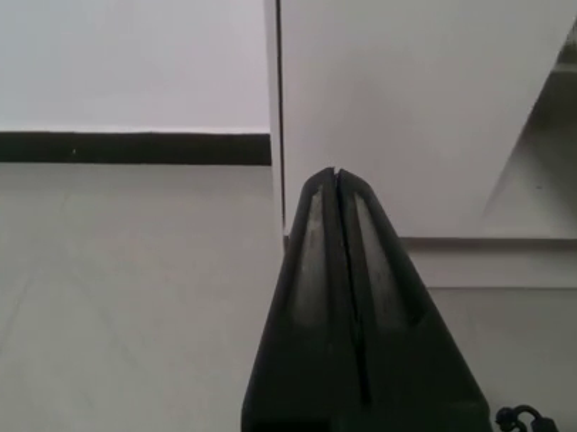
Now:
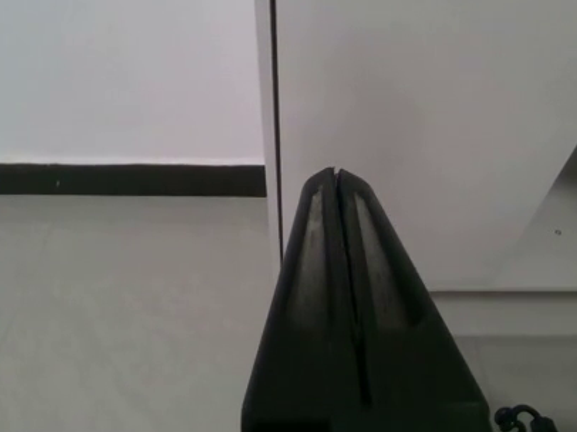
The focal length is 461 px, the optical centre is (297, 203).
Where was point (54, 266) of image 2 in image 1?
[72, 226]
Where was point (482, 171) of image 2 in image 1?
[463, 113]
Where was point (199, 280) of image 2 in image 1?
[208, 238]
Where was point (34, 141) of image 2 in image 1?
[54, 109]
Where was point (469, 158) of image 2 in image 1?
[451, 101]
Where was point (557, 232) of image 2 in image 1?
[536, 187]
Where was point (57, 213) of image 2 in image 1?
[73, 180]
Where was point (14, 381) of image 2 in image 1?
[38, 326]
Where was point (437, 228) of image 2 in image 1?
[424, 170]
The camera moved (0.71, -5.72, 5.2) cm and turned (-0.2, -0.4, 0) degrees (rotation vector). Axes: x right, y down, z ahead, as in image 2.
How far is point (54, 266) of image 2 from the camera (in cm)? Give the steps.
In image 1: (72, 226)
Lens distortion: small
With the camera's turn undone = (72, 226) rotated by (0.2, 0.4, 0) degrees = (76, 224)
Shift in y = 224 - 266 = -42 px
Pixels from centre = 224 - 203 = 21 px
Depth = (focal length × move down - pixels from centre × move ahead) / shift = (461 × (-5.72) - 21 × 5.2) / (-42) = (-2636.92 - 109.2) / (-42) = -2746.12 / (-42) = 65.4 cm
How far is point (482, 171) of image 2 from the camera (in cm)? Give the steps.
In image 1: (463, 113)
Lens distortion: small
With the camera's turn undone = (463, 113) rotated by (0.2, 0.4, 0) degrees = (467, 111)
Shift in y = 111 - 171 = -60 px
Pixels from centre = 111 - 203 = -92 px
Depth = (focal length × move down - pixels from centre × move ahead) / shift = (461 × (-5.72) - (-92) × 5.2) / (-60) = (-2636.92 - (-478.4)) / (-60) = -2158.52 / (-60) = 36.0 cm
